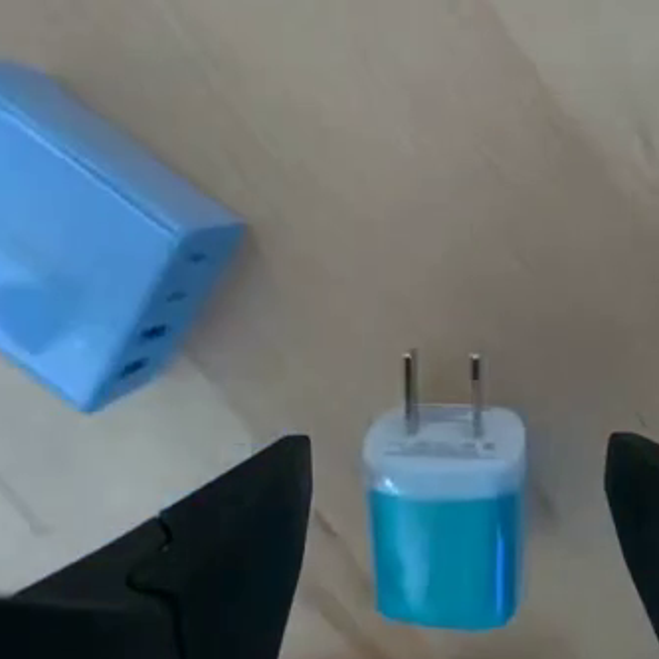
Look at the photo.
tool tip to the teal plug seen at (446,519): 11 mm.
